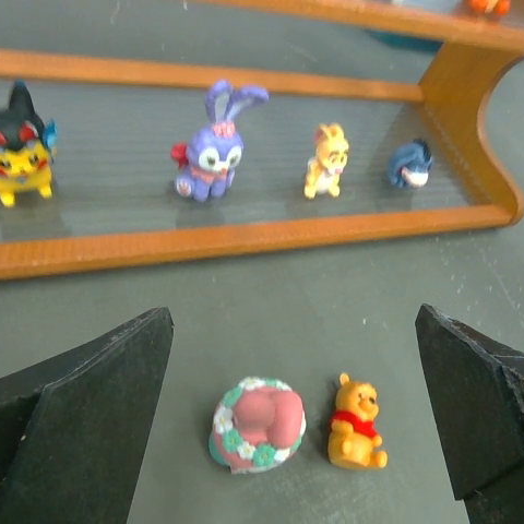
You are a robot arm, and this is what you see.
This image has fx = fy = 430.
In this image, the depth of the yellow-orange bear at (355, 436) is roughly 0.23 meters.
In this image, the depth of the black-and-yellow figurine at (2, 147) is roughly 0.21 meters.
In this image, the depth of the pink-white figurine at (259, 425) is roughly 0.18 meters.
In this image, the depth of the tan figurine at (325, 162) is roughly 0.31 meters.
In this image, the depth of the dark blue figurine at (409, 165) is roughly 0.35 meters.
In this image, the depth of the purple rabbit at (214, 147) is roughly 0.26 meters.
